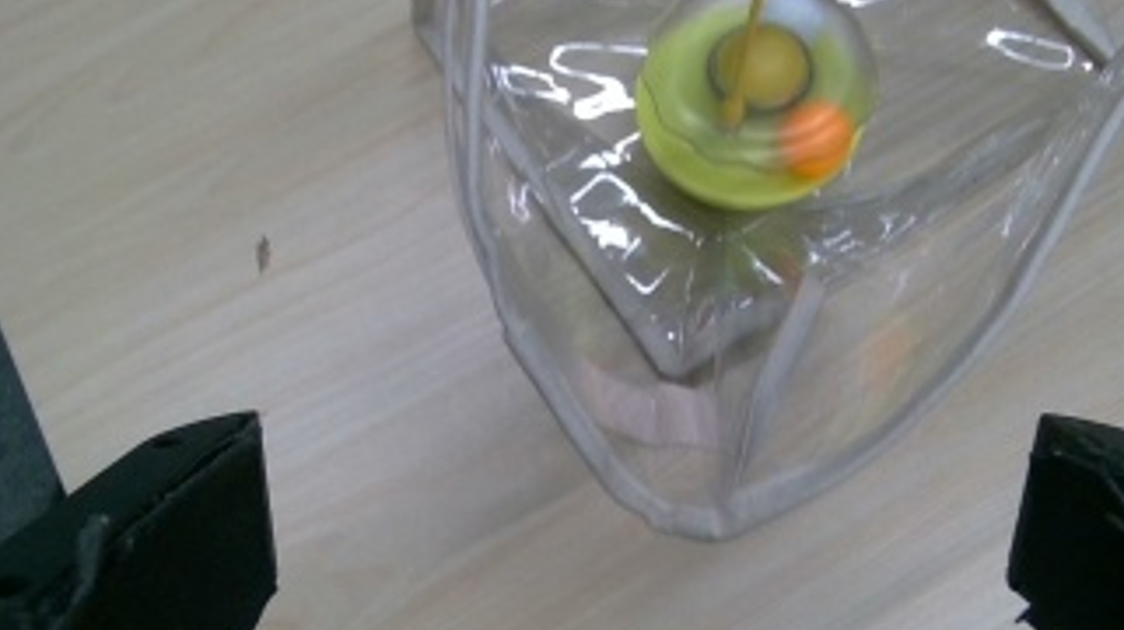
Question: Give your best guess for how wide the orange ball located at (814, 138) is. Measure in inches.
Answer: around 1.0in

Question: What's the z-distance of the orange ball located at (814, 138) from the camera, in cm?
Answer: around 27.0cm

